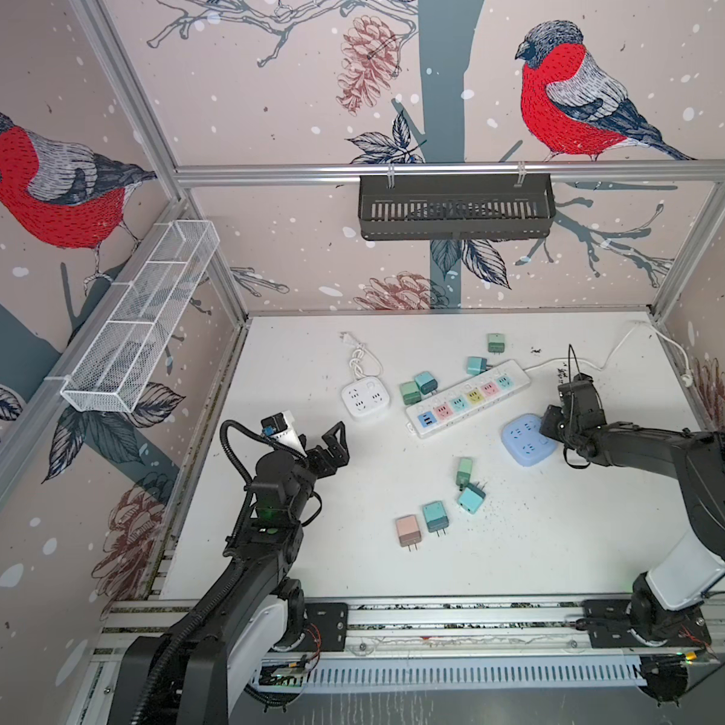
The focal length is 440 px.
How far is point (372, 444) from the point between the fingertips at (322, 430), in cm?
14.9
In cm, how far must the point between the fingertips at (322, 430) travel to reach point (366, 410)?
15.5
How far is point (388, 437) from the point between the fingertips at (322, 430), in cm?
17.4
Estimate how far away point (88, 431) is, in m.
0.738
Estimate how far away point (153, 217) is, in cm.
92.0
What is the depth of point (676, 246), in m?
1.118
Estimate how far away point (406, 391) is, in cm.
105.3
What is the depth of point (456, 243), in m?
1.119
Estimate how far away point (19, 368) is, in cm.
63.5
